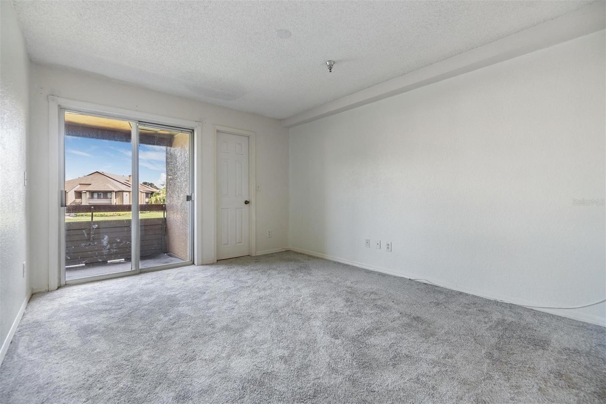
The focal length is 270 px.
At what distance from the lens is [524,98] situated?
8.19 ft

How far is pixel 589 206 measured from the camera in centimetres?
220

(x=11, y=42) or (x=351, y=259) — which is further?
(x=351, y=259)

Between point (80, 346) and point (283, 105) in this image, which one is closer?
point (80, 346)

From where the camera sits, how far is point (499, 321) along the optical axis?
2211 mm

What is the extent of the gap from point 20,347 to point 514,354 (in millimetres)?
3260

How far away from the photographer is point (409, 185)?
11.0 ft

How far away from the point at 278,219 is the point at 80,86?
3.28m

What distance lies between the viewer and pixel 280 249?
16.5 ft

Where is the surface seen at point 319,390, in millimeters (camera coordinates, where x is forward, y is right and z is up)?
(1417, 88, -988)

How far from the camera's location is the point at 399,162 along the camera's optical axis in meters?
3.47

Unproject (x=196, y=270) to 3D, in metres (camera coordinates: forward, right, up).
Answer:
(3.70, -1.47, -0.94)

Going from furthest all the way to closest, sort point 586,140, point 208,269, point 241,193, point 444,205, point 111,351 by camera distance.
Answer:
point 241,193 > point 208,269 > point 444,205 > point 586,140 > point 111,351

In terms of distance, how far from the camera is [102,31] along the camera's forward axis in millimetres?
2318

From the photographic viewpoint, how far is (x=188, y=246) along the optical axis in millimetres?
4047

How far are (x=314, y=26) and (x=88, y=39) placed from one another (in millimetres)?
2041

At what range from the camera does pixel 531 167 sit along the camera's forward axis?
8.09ft

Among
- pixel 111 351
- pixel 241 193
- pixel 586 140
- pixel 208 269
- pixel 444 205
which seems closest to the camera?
pixel 111 351

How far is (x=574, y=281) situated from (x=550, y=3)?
2191 millimetres

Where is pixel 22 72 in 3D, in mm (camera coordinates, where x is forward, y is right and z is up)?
(2406, -2495, 1156)

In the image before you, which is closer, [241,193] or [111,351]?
[111,351]

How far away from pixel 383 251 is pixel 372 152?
53.4 inches

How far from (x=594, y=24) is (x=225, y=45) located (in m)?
2.99
